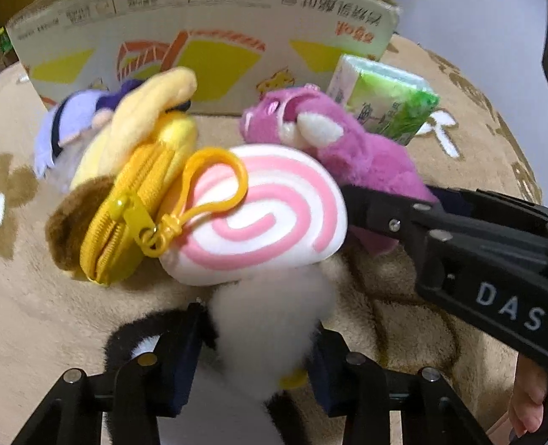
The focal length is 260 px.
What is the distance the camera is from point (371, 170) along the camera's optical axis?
116 mm

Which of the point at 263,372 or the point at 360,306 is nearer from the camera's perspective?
the point at 263,372

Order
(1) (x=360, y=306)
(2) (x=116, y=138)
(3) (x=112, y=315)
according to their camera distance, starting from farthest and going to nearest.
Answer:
(1) (x=360, y=306)
(3) (x=112, y=315)
(2) (x=116, y=138)

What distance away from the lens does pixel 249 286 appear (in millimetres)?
95

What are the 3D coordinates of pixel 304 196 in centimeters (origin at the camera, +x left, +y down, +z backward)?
(-1.2, -1.1, -10.4)

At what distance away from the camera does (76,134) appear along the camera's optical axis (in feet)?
0.33

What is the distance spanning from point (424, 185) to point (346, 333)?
0.295 ft

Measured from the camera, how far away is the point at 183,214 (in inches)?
3.36

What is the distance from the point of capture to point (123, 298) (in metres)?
0.12

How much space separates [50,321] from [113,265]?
8.9 cm

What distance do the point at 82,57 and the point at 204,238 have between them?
0.466ft

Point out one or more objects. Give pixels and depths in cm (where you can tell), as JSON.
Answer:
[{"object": "yellow zip pouch", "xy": [123, 225], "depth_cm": 7.2}, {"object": "pink plush bear", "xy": [343, 149], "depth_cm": 10.9}, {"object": "pink swirl", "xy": [255, 225], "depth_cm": 9.8}, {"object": "tan flowered blanket", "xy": [1, 263]}, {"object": "cardboard box", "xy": [203, 22], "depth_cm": 10.5}, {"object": "white fluffy toy", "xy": [267, 326], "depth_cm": 7.8}]

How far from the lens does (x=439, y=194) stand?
117 mm

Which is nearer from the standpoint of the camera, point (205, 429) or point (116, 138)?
point (116, 138)

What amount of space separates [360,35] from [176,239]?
14.7 cm

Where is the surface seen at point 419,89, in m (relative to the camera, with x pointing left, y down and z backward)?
(-0.094, -0.086, -0.130)

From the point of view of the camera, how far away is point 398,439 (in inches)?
4.57

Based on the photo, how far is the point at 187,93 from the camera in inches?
3.39
